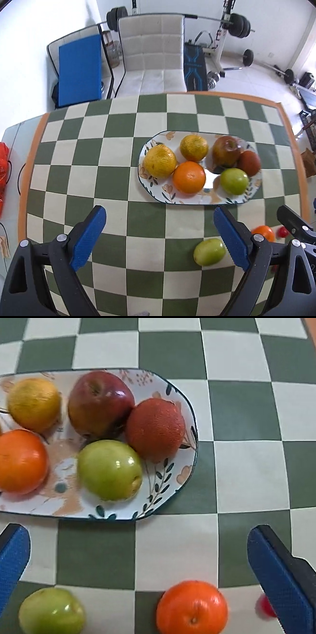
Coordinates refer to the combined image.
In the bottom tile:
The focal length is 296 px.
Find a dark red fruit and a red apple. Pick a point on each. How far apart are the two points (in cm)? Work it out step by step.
Dark red fruit: at (155, 421), depth ≈ 25.0 cm
Red apple: at (98, 402), depth ≈ 25.5 cm
Gap across the image ≈ 5.2 cm
Depth gap = 25.5 − 25.0 = 0.5 cm
Distance = √(gap across the image² + depth gap²) = √(5.2² + 0.5²) = 5.2 cm
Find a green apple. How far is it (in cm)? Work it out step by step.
Location: (110, 469)
Edges: (76, 471), (143, 471)
Apparent span = 143 − 76 = 67 px
Real span ≈ 5.7 cm
Distance from the camera = focal length × real span / apparent span = 296 × 5.7 / 67 = 25.2 cm
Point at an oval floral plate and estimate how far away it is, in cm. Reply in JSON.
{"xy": [25, 504], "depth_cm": 27.2}
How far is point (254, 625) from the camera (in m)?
0.236
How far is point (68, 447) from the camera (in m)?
0.303
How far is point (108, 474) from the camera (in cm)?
24.0
